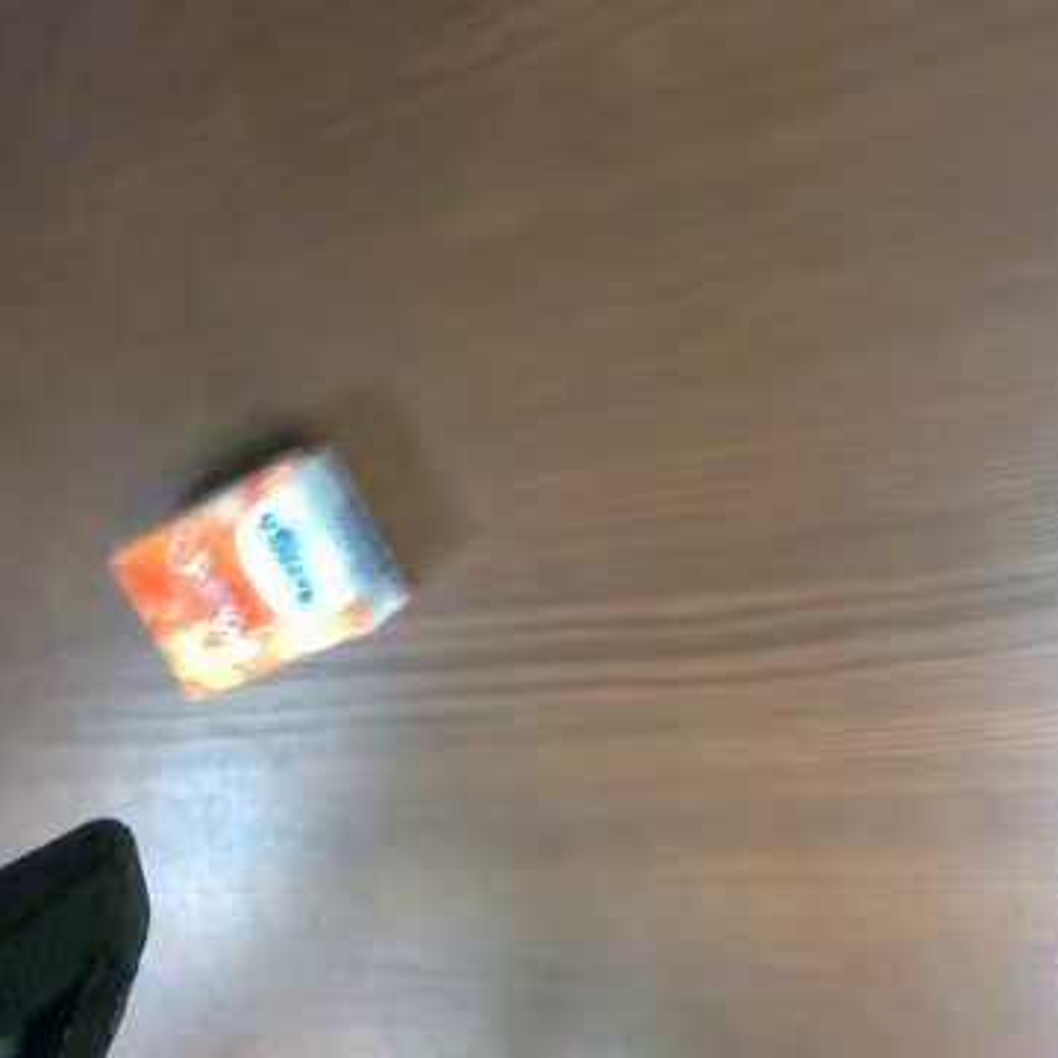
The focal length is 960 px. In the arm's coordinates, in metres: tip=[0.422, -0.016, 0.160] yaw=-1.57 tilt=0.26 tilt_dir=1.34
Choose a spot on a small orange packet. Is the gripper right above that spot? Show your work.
Small orange packet: at (260, 577)
Spot straight below the gripper: (769, 433)
Gap right in the picture ≈ -0.139 m
Gap up in the picture ≈ -0.046 m
Picture right, in the arm's axes = (cos(yaw), sin(yaw)) = (cos(-1.57), sin(-1.57)) = (0.001, -1.000)
Picture up, in the arm's axes = (-sin(yaw), cos(yaw)) = (1.000, 0.001)
Move = gap right * picture right + gap up * picture up = -0.139 * (0.001, -1.000) + (-0.046) * (1.000, 0.001) = (-0.046, 0.139) m
New position = tip + move = (0.422, -0.016) + (-0.046, 0.139) = (0.376, 0.123) m
Length of the move = sqrt((-0.046)^2 + 0.139^2) = 0.146 m
Lined up (within 0.02 m)? 0.146 >= 0.02, so no
